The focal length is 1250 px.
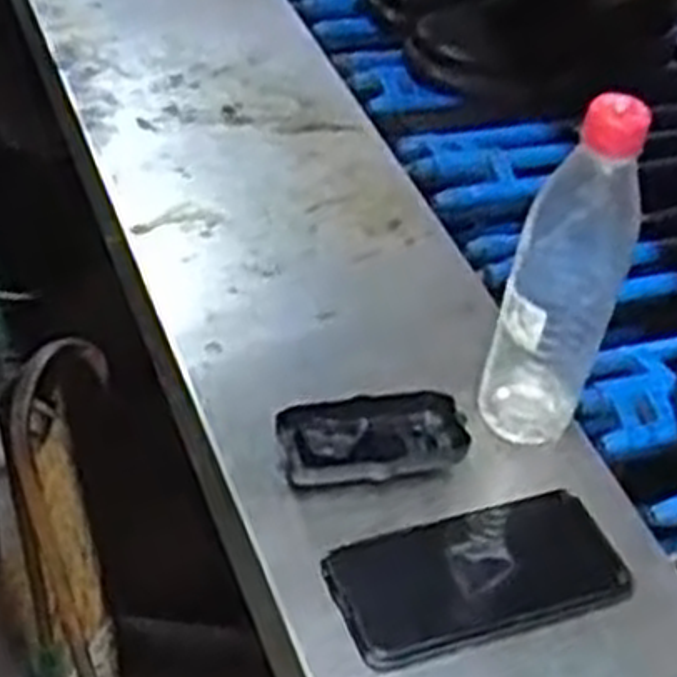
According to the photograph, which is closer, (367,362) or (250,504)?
(250,504)

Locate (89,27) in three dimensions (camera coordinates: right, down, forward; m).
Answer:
(-0.219, -0.271, 1.116)

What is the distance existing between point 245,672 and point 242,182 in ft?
2.089

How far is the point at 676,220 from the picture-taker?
1.043 meters

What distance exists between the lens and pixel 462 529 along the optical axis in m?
0.838

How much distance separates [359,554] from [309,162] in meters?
0.404

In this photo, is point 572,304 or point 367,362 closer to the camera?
point 572,304

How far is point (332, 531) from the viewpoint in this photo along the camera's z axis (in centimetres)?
72.1

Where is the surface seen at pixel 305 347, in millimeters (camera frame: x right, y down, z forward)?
(-21, 7, 820)

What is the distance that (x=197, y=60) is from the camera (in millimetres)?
1081

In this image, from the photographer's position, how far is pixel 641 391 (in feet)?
2.883

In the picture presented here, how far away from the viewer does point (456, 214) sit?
106.2 centimetres

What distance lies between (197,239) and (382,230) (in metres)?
0.138

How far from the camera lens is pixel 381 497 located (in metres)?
0.730

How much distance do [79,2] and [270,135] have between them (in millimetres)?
263

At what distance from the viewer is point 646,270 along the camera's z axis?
991 millimetres

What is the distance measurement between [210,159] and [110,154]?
0.077 metres

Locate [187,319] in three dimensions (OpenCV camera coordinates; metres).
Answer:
(-0.100, -0.012, 0.829)

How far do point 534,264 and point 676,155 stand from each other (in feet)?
1.562

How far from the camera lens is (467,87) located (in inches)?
46.33
